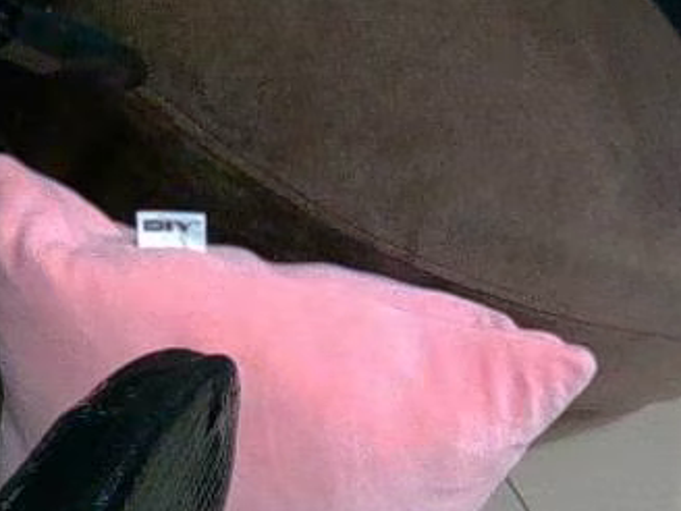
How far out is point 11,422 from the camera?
0.397 m

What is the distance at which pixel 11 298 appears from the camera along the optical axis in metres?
0.363

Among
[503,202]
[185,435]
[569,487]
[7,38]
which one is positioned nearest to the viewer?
[185,435]

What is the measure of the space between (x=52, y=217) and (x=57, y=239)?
11mm

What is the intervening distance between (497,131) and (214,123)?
0.434 ft

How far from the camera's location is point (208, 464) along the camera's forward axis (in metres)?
0.097

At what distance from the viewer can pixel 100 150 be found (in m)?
0.441

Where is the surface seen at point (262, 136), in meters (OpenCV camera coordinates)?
(-0.034, -0.053, 0.392)

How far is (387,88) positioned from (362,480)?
181 millimetres

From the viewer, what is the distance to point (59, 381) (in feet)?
1.197

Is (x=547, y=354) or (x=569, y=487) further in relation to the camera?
(x=569, y=487)

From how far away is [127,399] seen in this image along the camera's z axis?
0.275 ft

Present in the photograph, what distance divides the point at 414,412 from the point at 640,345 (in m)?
0.167

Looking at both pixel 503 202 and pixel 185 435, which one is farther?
pixel 503 202

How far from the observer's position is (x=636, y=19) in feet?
1.506

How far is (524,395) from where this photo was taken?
0.390m

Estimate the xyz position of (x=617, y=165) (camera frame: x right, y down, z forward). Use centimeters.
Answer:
(14.3, -4.7, 42.7)

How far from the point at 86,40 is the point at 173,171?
7.2 cm

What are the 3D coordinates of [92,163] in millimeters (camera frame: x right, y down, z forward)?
(-126, -47, 456)

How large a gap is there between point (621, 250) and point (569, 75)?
94 mm

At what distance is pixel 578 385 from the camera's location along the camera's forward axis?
398 millimetres

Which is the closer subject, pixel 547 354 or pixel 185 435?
pixel 185 435

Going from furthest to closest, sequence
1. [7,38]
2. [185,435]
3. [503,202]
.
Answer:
[503,202] > [7,38] > [185,435]
